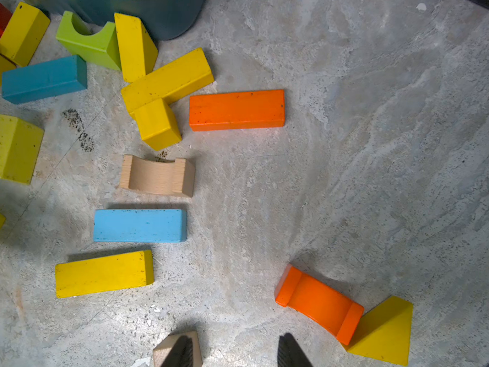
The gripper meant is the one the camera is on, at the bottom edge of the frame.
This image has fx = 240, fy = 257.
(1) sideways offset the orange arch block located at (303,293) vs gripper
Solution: Looks like 6.2 cm to the right.
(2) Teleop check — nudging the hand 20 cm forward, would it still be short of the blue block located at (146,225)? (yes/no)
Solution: no
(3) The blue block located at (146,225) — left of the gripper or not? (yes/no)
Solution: yes
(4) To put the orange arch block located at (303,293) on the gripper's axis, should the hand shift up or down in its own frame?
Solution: Shift down.
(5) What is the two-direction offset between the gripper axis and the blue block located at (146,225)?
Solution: Go 7.6 cm to the left and 2.2 cm down.
